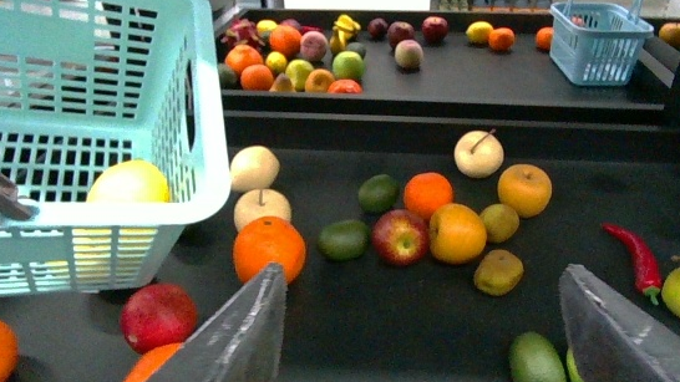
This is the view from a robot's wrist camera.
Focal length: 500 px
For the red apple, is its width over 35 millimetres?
yes

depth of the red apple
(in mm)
675 millimetres

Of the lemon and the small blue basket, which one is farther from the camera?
the small blue basket

